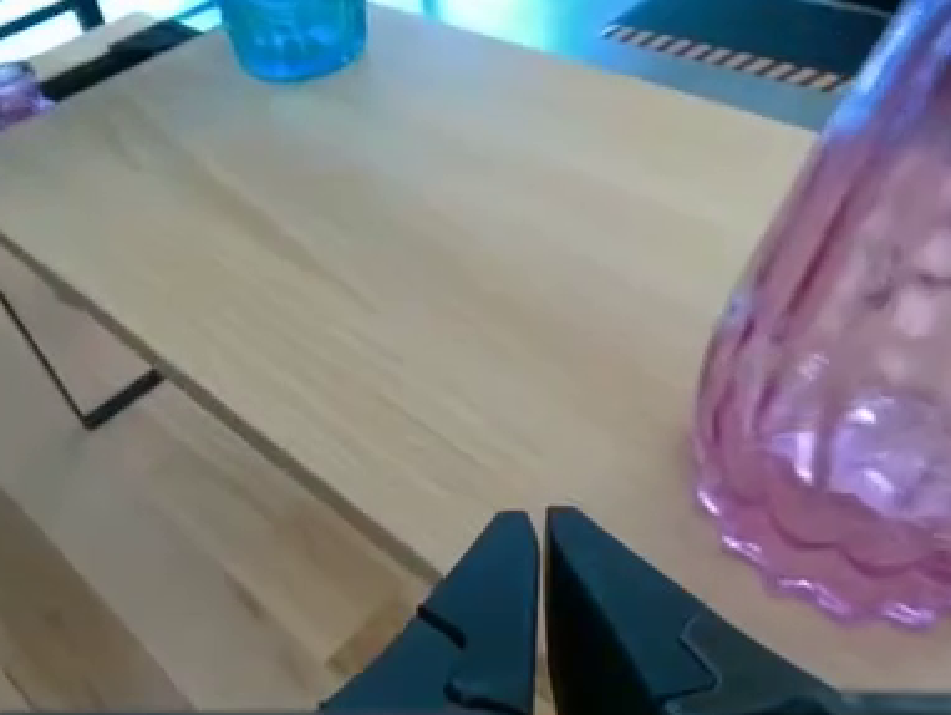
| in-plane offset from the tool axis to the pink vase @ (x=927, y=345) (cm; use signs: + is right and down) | [6.8, -1.7] |
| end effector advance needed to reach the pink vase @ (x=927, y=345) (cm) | 3.5 |
